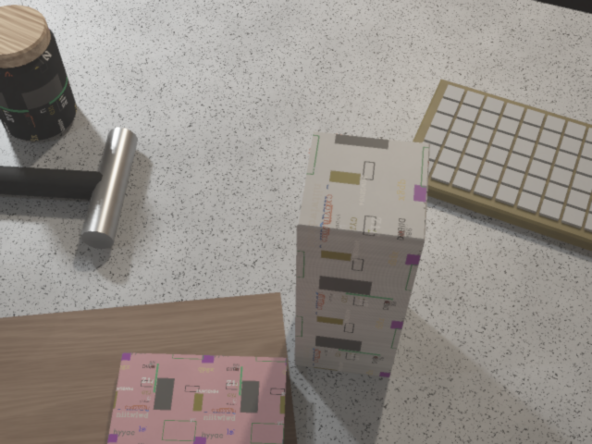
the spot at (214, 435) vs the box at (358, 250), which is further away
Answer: the spot at (214, 435)
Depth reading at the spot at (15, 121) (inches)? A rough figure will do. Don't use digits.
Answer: twenty-eight inches
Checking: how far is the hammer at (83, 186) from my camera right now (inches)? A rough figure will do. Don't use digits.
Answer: twenty-seven inches
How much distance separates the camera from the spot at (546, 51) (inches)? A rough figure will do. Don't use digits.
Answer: thirty-two inches
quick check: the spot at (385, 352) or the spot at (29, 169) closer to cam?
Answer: the spot at (385, 352)
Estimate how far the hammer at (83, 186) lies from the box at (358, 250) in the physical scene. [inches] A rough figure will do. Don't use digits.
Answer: twelve inches
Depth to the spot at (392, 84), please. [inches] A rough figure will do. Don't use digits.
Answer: thirty-one inches
